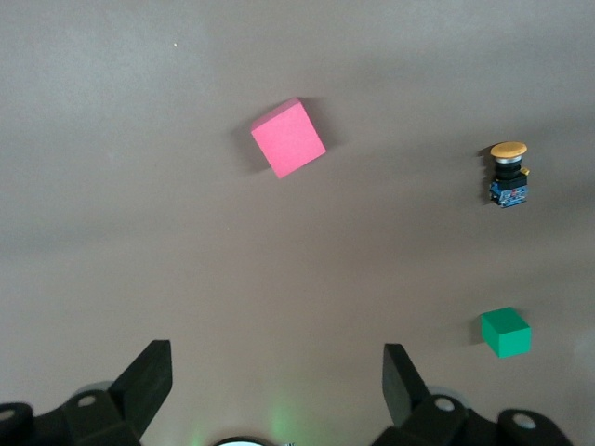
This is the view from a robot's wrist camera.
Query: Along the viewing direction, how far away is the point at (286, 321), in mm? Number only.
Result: 545
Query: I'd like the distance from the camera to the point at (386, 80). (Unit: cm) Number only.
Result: 41.7
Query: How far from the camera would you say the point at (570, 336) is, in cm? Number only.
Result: 61.2
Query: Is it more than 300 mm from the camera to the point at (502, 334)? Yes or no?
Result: yes
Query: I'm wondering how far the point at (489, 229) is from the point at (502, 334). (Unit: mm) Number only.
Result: 159
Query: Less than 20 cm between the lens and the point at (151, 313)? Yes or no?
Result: no
